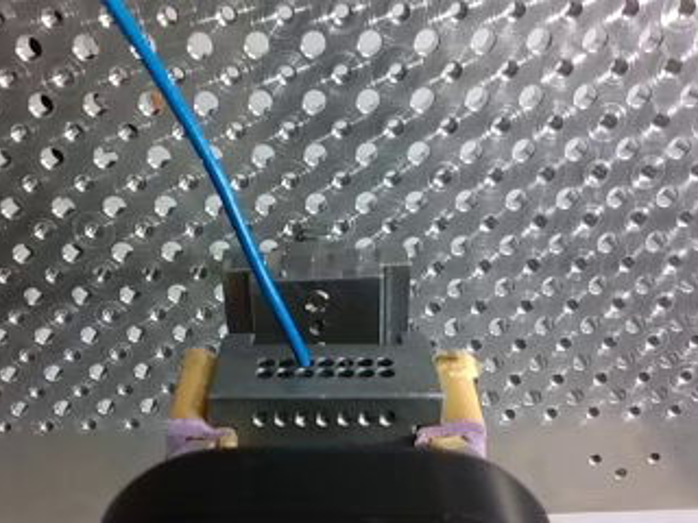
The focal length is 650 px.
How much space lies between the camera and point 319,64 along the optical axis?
227 millimetres

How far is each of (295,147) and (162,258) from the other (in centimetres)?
6.9

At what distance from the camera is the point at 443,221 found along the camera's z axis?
0.259 metres

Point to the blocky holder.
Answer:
[356,288]

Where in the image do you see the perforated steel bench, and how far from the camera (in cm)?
(561,164), 24.9 cm

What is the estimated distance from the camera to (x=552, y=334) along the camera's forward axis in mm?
284

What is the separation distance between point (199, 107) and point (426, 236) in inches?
3.87

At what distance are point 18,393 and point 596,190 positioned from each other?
0.254 metres

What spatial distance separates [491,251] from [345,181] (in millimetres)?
66

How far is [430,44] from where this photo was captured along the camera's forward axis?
227 mm

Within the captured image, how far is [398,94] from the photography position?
23.4 centimetres

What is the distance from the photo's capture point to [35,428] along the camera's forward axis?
0.291m

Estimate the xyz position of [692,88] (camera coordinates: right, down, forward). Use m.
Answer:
(0.120, -0.060, 0.238)

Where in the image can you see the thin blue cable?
(232, 205)

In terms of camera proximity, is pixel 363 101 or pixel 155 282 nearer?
pixel 363 101

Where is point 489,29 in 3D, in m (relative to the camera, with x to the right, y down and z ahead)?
(0.047, -0.078, 0.225)

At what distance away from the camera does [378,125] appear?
23.8 cm

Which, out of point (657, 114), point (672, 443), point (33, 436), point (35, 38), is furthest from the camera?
point (672, 443)

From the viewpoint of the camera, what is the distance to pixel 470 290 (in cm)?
27.1

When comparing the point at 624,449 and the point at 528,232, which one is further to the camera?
the point at 624,449
